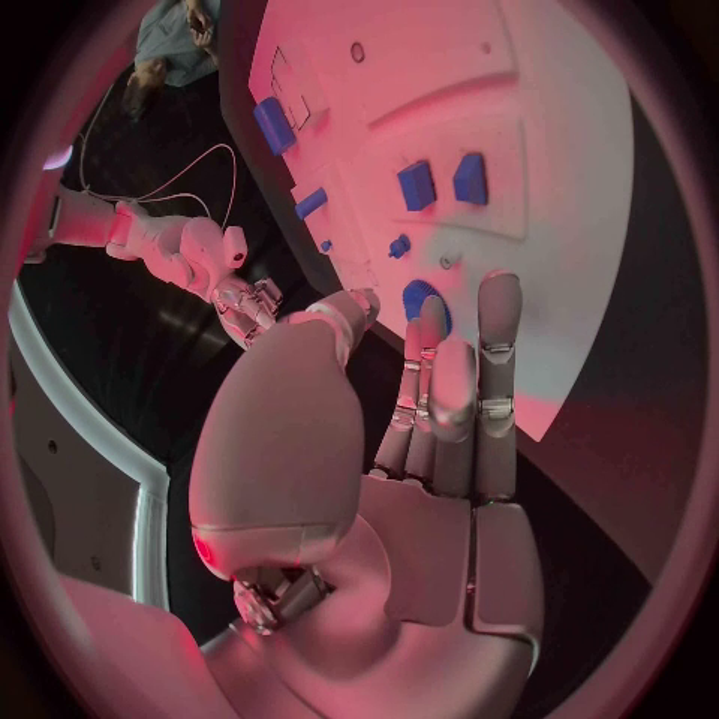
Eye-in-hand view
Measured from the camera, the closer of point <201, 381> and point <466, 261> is point <466, 261>.
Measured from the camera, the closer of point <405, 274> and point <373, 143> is point <373, 143>.
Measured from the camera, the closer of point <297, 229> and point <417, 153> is point <417, 153>.
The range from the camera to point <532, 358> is 13 centimetres.
